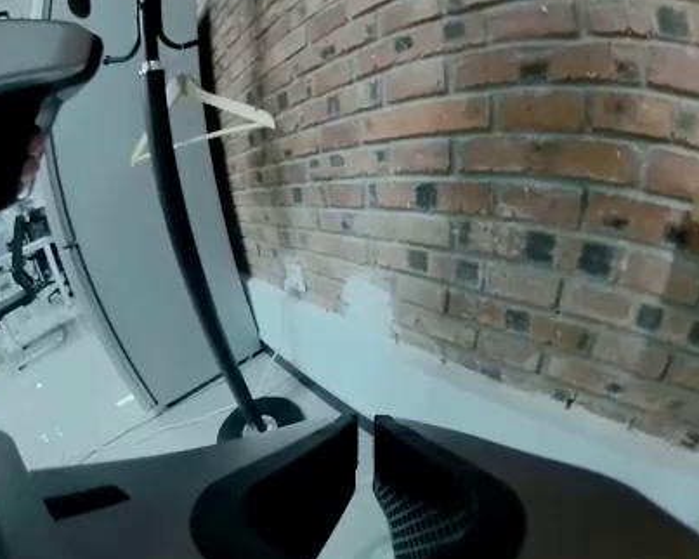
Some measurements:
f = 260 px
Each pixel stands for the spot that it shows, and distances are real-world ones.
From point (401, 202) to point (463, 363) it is thirty-three centimetres.
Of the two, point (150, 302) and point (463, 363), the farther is point (150, 302).
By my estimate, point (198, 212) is eighty-six centimetres from the camera.
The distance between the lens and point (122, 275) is sixty-nine centimetres.
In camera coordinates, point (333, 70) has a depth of forty-three centimetres.
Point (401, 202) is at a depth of forty-four centimetres.
